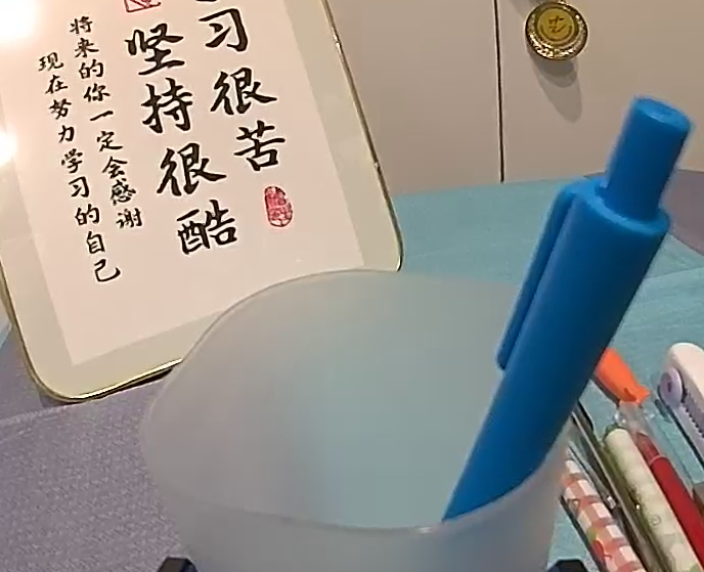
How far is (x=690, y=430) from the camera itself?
0.20m

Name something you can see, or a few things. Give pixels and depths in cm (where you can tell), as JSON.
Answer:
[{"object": "blue pen", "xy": [564, 315], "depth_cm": 6.1}, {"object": "framed calligraphy board", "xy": [172, 151], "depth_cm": 28.3}, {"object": "orange marker", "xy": [621, 379], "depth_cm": 22.6}, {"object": "medal", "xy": [559, 30], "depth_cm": 57.3}, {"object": "pale green patterned pen", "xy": [674, 553], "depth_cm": 15.0}, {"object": "frosted plastic cup", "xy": [365, 519]}]

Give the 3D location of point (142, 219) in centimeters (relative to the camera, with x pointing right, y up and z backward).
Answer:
(-9.5, 3.3, -27.7)

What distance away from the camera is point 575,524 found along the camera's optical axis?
0.17 meters

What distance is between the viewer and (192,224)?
285mm

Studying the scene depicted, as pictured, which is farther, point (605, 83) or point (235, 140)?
point (605, 83)

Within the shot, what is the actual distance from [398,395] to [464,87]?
1.769ft

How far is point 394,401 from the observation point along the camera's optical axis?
13.1 cm

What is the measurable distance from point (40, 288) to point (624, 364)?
0.25 meters

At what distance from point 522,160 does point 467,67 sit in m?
0.12

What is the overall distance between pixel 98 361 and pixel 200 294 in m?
0.06

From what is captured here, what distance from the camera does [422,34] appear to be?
580mm

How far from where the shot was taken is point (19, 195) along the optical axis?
25.8 cm

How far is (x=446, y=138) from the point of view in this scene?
2.069 feet

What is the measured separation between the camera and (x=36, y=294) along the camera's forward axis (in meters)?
0.26

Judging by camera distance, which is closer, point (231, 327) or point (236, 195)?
point (231, 327)

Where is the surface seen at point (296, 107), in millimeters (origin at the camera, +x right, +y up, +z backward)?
(-28, 90, -305)

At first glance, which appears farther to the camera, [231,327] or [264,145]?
[264,145]
